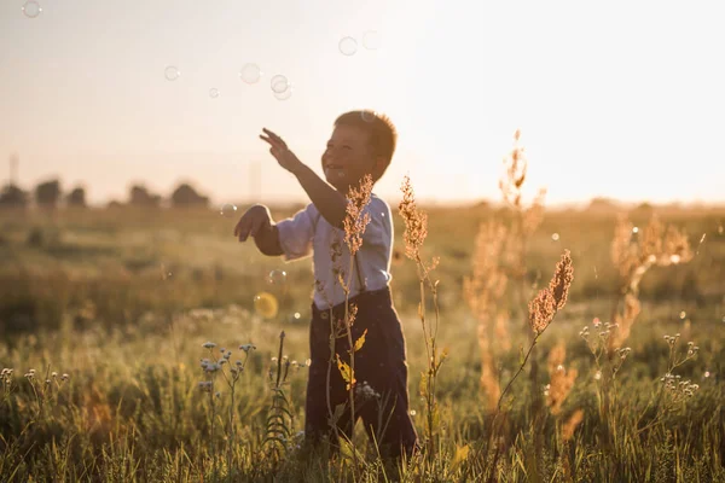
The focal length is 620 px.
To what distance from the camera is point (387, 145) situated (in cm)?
369

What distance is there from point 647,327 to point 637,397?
4030 millimetres

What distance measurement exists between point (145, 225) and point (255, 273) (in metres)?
41.4

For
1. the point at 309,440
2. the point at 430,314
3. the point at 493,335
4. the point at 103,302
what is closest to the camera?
the point at 309,440

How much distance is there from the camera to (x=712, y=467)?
3.09 meters

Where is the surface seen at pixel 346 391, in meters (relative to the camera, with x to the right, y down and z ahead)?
(-0.09, 0.84, 3.44)

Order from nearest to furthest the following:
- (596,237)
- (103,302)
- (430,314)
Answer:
1. (430,314)
2. (103,302)
3. (596,237)

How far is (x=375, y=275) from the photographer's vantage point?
137 inches

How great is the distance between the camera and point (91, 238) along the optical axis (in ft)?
126

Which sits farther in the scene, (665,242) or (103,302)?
(103,302)

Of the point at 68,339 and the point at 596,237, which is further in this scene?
the point at 596,237

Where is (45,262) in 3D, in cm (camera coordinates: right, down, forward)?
(-1256, 84, 2436)

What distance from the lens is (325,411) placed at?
11.5ft

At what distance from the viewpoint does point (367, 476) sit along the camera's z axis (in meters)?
2.49

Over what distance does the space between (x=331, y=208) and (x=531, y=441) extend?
1.43 meters

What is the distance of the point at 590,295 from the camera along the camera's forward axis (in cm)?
1459

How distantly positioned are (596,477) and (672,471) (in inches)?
18.4

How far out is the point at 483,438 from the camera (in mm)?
3531

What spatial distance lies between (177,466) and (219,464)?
0.22m

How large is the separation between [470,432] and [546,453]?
0.76 meters

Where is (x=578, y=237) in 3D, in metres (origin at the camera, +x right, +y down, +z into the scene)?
(10.22, -0.20, 29.14)

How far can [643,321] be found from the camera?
8273 mm

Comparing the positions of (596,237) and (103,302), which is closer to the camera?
(103,302)
